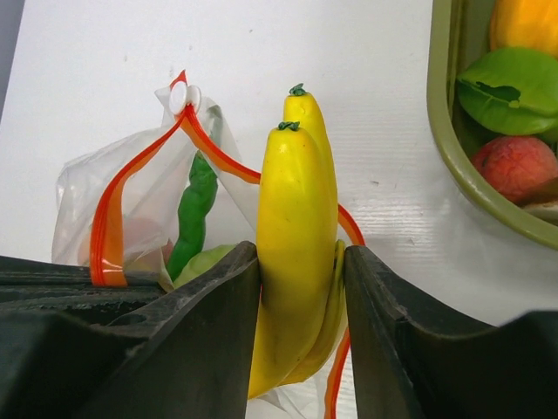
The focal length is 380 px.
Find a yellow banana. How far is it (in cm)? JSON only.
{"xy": [297, 222], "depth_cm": 12.2}
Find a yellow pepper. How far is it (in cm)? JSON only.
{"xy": [544, 25], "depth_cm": 25.0}
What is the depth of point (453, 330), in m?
0.068
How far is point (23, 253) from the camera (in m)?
0.452
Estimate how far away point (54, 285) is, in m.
0.127
